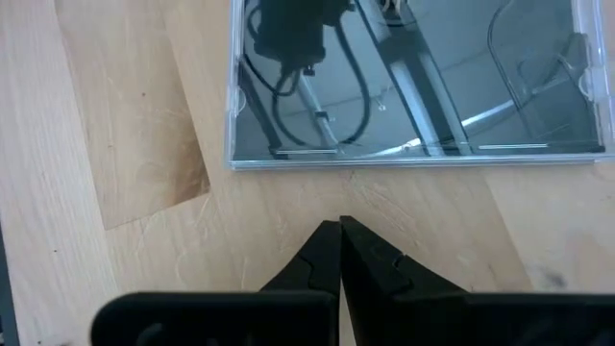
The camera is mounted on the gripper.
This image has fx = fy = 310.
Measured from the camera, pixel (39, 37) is 13 cm away.
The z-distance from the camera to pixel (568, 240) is 10 cm.
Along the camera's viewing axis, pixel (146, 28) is 12 cm out.
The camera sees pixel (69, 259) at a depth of 12 cm.
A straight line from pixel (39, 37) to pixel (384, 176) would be 15 cm long.
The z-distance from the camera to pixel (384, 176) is 11 cm.
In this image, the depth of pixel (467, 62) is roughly 11 cm.
